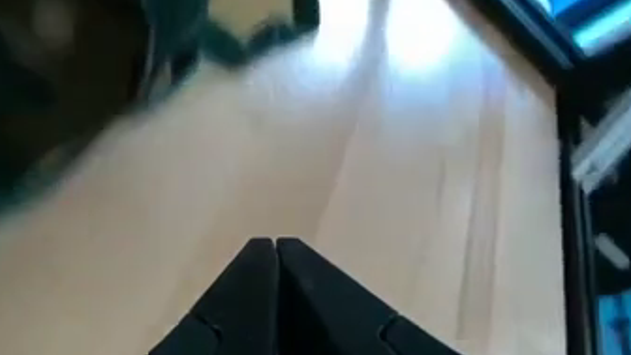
How far into the scene is the spot at pixel (38, 245), counting from the camera?
A) 9 cm B) 18 cm C) 4 cm
B) 18 cm

How far into the scene is the spot at pixel (209, 230), counting from the camera?
A) 33 cm B) 17 cm C) 24 cm D) 12 cm
C) 24 cm

How far into the scene is the spot at pixel (449, 49), counting from the camera?
A) 94 cm B) 24 cm C) 12 cm D) 48 cm
D) 48 cm

How far into the scene is the spot at pixel (453, 233), counting from the camera?
A) 15 cm B) 36 cm C) 9 cm D) 23 cm
B) 36 cm

How far into the scene is the spot at pixel (534, 68), counting from the camera?
A) 58 cm B) 271 cm C) 125 cm D) 584 cm
A) 58 cm

How far into the scene is the spot at pixel (630, 83), counting from the camera?
A) 252 cm B) 118 cm C) 55 cm
C) 55 cm

Please report the distance between the lens and the spot at pixel (382, 92).
A) 38 cm B) 17 cm
A) 38 cm

